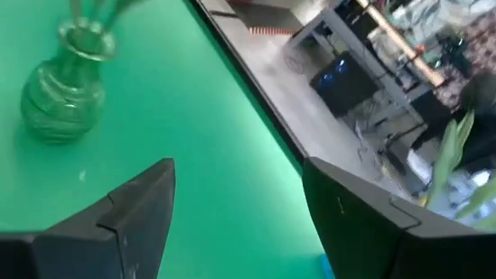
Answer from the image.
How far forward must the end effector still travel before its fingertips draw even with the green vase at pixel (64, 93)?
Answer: About 151 millimetres along the axis.
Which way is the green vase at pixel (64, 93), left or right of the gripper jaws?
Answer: Going by the photo, left.
